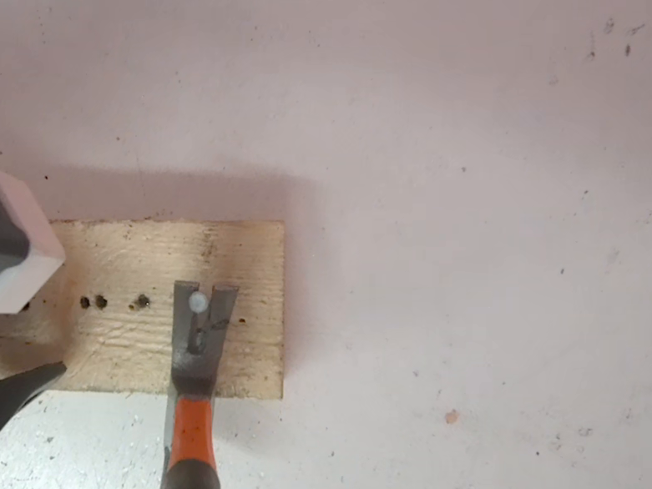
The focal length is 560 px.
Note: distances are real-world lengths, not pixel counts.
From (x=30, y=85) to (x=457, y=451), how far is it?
0.981 feet

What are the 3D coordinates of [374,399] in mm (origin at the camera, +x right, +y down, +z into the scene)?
(21, 76, 306)

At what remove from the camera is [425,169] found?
31.4 cm

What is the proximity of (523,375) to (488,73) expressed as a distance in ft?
0.48

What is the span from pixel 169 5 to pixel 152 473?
243mm

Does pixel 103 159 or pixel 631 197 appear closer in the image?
pixel 103 159

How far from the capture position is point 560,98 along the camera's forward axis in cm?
32.3

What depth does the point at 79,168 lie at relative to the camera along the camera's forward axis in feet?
0.97

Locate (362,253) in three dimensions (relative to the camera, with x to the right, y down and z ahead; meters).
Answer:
(0.015, 0.004, 0.309)

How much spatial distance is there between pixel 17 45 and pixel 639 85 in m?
0.33

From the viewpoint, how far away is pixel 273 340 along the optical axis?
0.27 metres

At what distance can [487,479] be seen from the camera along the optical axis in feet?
1.02

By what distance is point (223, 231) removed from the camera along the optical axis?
26.4 centimetres

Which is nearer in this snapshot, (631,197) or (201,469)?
(201,469)

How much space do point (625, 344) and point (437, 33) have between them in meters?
0.17

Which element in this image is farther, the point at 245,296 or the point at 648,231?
the point at 648,231

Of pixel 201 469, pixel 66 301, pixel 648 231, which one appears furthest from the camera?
pixel 648 231

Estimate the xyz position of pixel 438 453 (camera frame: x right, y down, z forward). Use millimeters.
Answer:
(53, 101, 308)

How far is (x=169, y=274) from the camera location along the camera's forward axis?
25.8 centimetres

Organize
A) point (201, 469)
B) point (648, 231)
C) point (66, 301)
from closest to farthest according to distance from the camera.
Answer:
point (201, 469)
point (66, 301)
point (648, 231)

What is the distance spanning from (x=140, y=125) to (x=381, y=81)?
13.2cm

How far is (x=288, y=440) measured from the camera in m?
0.30

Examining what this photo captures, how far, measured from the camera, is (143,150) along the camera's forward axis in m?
0.30
